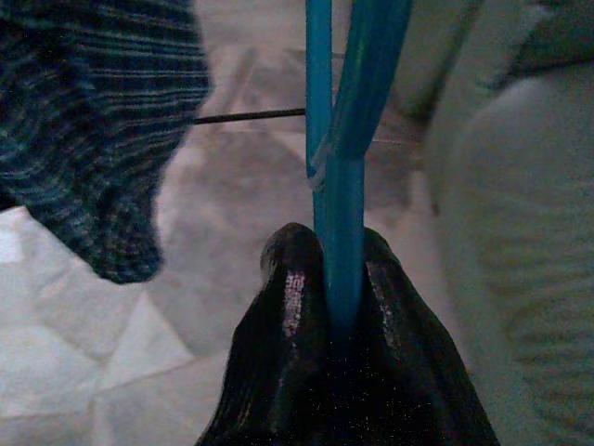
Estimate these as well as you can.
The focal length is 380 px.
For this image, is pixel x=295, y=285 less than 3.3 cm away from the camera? no
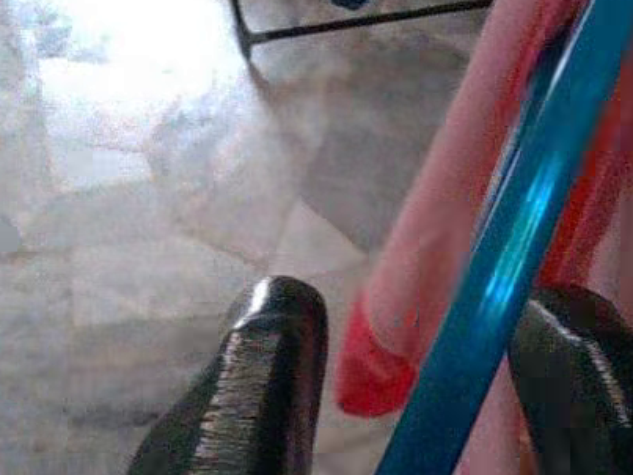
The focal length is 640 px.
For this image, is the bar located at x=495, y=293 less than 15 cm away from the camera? yes
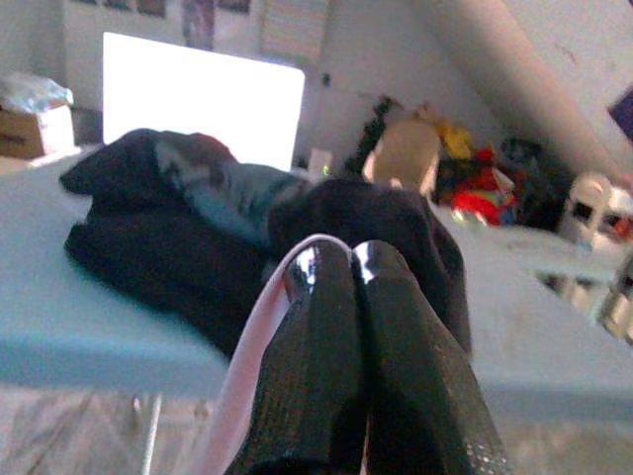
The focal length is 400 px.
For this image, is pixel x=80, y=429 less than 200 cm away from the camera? yes
